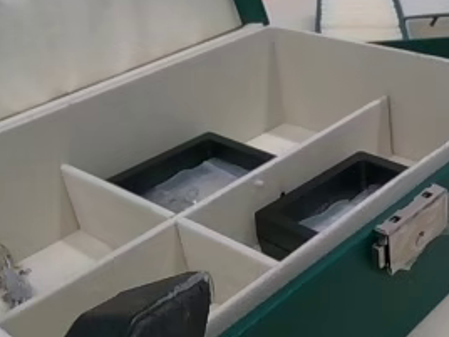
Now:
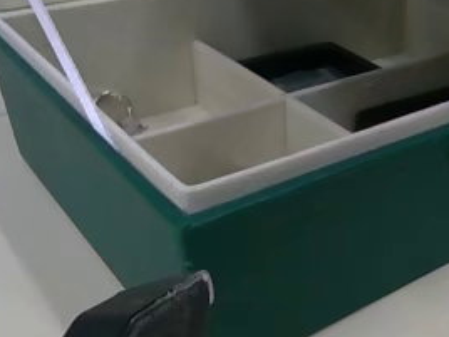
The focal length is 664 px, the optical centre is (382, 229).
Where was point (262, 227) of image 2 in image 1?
out of view
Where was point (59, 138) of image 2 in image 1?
out of view
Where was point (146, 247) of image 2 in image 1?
out of view
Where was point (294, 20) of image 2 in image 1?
[166, 120]
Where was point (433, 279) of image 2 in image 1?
out of view
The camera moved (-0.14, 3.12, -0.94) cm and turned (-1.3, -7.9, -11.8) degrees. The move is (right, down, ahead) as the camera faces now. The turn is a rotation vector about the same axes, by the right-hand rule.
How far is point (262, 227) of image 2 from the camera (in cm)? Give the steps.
Match in image 1: out of view, so can't triangulate
Estimated depth ≈ 17.1 cm
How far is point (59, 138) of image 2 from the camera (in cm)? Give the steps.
Match in image 1: out of view, so can't triangulate
Estimated depth ≈ 21.8 cm
